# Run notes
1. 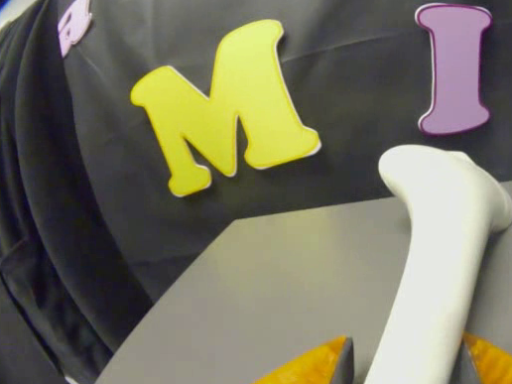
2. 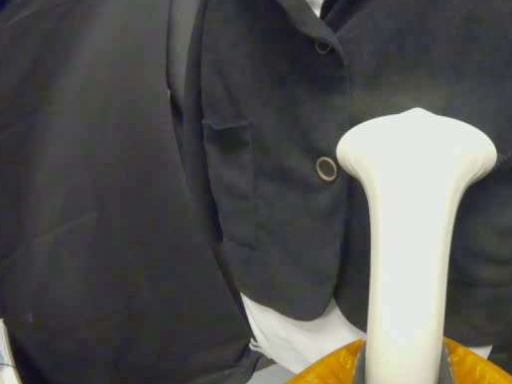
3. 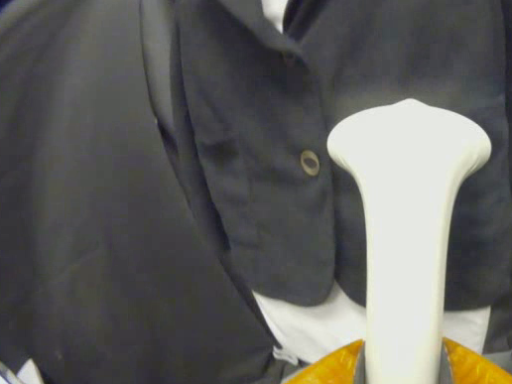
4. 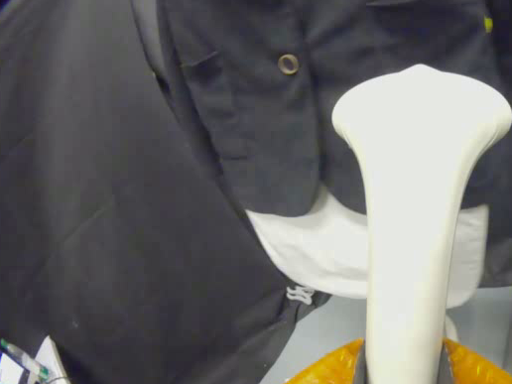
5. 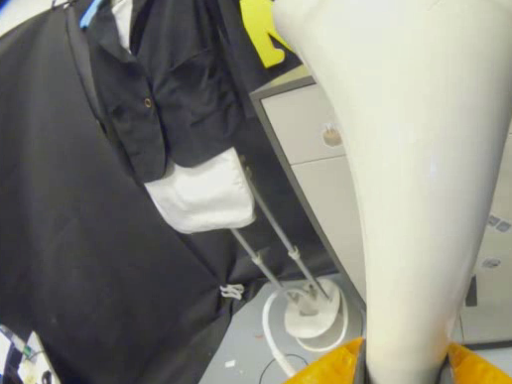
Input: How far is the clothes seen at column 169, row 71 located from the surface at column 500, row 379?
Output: Approximately 711 millimetres
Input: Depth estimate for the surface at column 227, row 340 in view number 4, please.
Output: Approximately 1271 millimetres
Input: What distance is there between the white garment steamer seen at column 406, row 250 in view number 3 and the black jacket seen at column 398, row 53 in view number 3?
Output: Approximately 214 millimetres
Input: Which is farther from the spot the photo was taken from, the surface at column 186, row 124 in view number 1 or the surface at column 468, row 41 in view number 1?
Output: The surface at column 186, row 124 in view number 1
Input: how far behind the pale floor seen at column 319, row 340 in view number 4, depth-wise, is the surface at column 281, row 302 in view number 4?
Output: Approximately 215 millimetres
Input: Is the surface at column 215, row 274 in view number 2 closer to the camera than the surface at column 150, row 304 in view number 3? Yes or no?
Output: No
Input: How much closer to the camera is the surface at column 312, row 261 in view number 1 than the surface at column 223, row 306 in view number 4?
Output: 1015 millimetres
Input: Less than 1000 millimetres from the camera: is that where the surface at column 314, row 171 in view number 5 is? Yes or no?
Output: Yes
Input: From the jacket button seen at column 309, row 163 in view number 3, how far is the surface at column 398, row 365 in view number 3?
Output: Approximately 243 millimetres
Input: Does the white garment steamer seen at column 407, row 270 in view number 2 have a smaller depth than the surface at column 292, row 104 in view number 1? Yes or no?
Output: Yes
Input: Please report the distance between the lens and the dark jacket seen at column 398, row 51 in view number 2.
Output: Approximately 208 millimetres
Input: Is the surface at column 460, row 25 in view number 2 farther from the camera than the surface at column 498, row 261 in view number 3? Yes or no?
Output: No
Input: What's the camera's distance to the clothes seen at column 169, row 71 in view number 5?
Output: Approximately 614 millimetres
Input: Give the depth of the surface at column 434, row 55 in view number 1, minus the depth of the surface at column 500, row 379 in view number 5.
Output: 367 millimetres
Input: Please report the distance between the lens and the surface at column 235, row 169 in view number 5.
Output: Approximately 654 millimetres
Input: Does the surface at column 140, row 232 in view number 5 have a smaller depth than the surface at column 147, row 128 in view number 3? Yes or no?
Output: No
